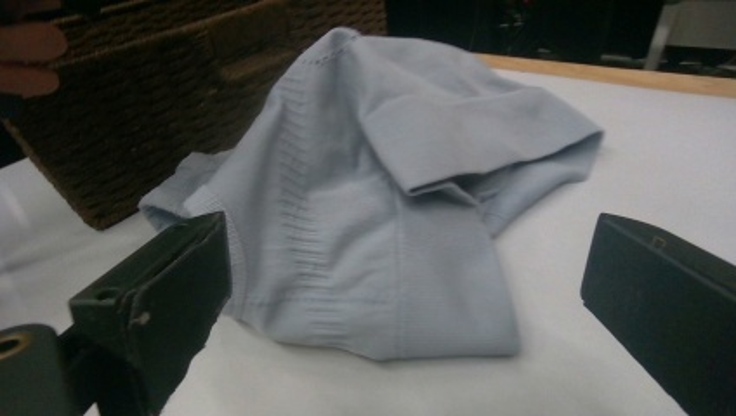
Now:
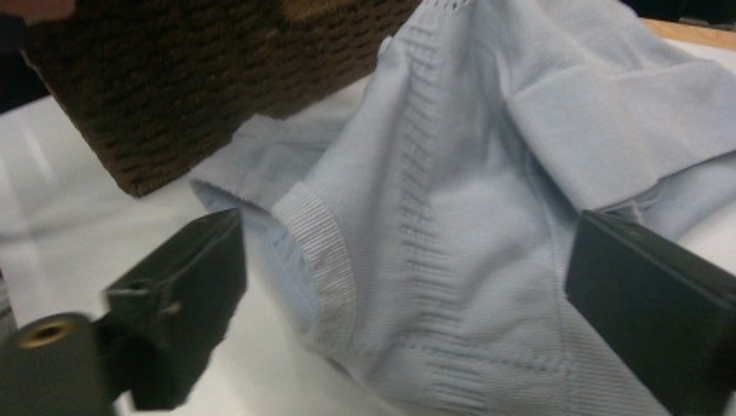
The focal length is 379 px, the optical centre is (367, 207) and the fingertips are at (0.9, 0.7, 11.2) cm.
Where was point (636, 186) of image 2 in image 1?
[445, 172]
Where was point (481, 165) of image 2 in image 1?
[353, 171]
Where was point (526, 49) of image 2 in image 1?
[368, 87]
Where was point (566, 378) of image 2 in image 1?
[398, 306]
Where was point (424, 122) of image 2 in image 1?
[298, 141]
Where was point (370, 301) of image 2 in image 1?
[257, 265]
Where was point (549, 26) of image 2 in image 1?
[392, 71]
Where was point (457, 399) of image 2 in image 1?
[326, 332]
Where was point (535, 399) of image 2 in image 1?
[377, 323]
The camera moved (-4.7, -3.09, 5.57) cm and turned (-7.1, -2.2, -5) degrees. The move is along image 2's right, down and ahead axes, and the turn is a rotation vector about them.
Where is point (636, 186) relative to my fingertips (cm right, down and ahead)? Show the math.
In image 1: (445, 172)
Lens distortion: small
Without the rotation = (445, 172) rotated by (7.1, 2.2, 5) degrees = (467, 131)
Parallax in x = 467 - 636 = -169 px
Pixels from centre = 467 - 367 = 100 px
Depth = (focal length × move right - pixels from centre × move ahead) / parallax = (379 × (-4.7) - 100 × 5.57) / (-169) = (-1781.3 - 557) / (-169) = -2338.3 / (-169) = 13.8 cm
Right of the camera = (x - centre x) × depth / focal length = (636 - 367) × 13.8 / 379 = 9.8 cm
Down from the camera = (y - centre y) × depth / focal length = (186 - 207) × 13.8 / 379 = -0.8 cm
Offset = (right, down, depth) - fingertips = (9.8, -0.8, 13.8) - (0.9, 0.7, 11.2) = (8.9, -1.5, 2.6) cm
Between the fingers? no
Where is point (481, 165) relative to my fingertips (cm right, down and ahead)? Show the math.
In image 1: (353, 171)
Lens distortion: small
Without the rotation = (353, 171) rotated by (7.1, 2.2, 5) degrees = (373, 122)
Parallax in x = 373 - 481 = -108 px
Pixels from centre = 373 - 367 = 6 px
Depth = (focal length × move right - pixels from centre × move ahead) / parallax = (379 × (-4.7) - 6 × 5.57) / (-108) = (-1781.3 - 33.42) / (-108) = -1814.72 / (-108) = 16.8 cm
Right of the camera = (x - centre x) × depth / focal length = (481 - 367) × 16.8 / 379 = 5.1 cm
Down from the camera = (y - centre y) × depth / focal length = (165 - 207) × 16.8 / 379 = -1.9 cm
Offset = (right, down, depth) - fingertips = (5.1, -1.9, 16.8) - (0.9, 0.7, 11.2) = (4.2, -2.6, 5.6) cm
Between the fingers? no
